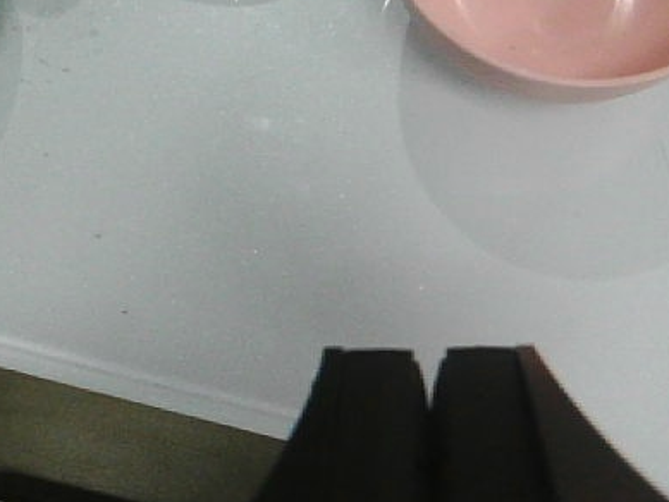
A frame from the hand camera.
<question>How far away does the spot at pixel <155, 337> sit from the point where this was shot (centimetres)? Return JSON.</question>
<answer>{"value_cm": 30.5}</answer>
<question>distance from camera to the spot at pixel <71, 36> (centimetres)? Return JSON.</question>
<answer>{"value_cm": 33.1}</answer>
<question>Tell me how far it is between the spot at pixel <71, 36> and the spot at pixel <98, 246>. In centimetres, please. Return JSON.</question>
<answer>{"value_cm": 8.4}</answer>
